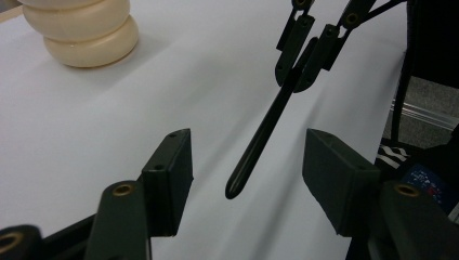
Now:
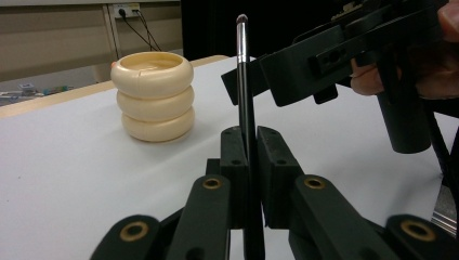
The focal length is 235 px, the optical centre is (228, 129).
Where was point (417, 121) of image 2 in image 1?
out of view
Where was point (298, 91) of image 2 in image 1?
moved
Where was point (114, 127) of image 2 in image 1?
[42, 58]
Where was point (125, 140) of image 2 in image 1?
[59, 71]
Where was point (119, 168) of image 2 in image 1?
[61, 103]
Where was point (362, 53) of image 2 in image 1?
moved
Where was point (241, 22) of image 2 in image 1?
out of view
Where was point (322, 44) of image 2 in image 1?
moved
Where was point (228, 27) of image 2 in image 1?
out of view
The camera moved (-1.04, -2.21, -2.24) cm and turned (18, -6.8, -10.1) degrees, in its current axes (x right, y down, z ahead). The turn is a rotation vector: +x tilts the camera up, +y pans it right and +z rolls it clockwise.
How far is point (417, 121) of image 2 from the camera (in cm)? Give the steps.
Same point in image 1: out of view, so can't triangulate
Depth ≈ 18.5 cm
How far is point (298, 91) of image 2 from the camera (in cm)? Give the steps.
Same point in image 1: it moved, so can't triangulate
Depth ≈ 9.9 cm
